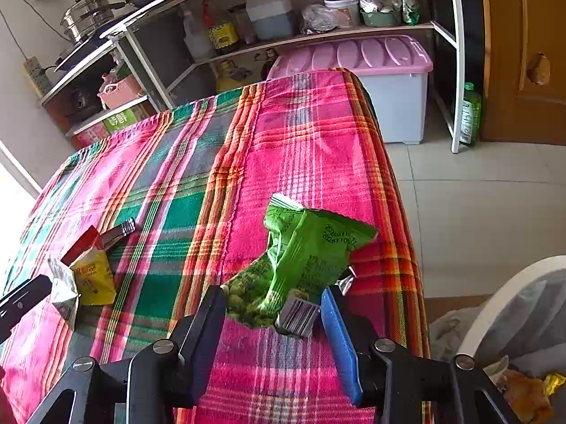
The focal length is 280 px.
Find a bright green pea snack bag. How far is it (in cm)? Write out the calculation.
Location: (311, 244)
Edge pixels: (264, 326), (326, 211)
Size in the image = sqrt((326 - 264)^2 + (326 - 211)^2) = 131 px
Real size ≈ 6.6 cm
Depth = focal length * real size / size in the image = 280 * 6.6 / 131 = 14.1 cm
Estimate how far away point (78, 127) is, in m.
1.109
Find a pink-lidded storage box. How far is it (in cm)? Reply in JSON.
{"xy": [391, 67], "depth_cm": 66.1}
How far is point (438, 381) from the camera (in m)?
0.063
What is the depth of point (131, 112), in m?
1.010
